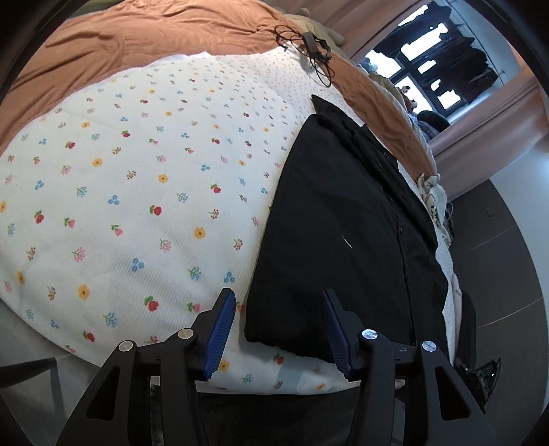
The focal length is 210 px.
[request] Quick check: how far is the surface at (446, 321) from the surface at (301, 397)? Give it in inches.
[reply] around 22.3in
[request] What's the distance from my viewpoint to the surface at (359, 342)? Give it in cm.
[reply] around 7.0cm
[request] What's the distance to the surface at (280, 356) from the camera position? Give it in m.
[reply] around 0.119m
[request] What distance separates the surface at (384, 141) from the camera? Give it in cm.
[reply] around 78.1cm
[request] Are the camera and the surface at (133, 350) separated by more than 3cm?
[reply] yep
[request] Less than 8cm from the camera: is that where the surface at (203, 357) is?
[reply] yep
